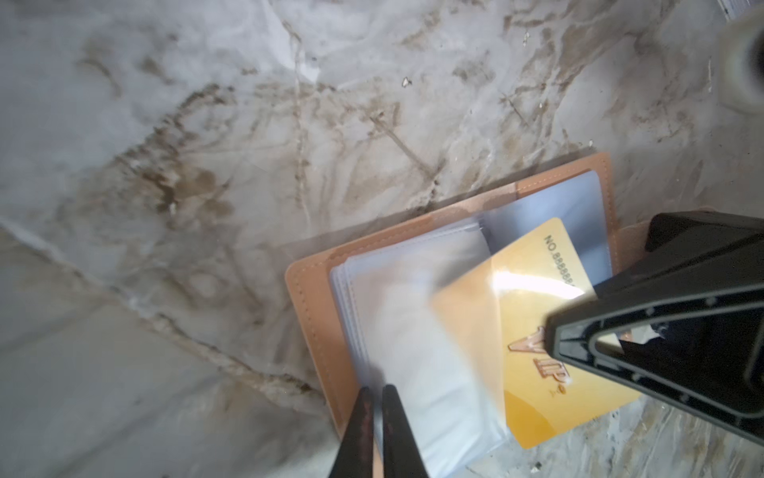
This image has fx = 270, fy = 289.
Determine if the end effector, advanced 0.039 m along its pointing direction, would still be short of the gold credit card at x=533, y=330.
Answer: no
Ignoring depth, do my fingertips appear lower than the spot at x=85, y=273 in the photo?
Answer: yes
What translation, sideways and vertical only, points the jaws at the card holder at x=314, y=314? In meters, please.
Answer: 0.022 m to the left and 0.026 m up
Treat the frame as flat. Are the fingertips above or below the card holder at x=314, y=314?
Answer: below
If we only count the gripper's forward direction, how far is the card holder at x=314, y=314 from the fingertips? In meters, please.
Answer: around 0.012 m
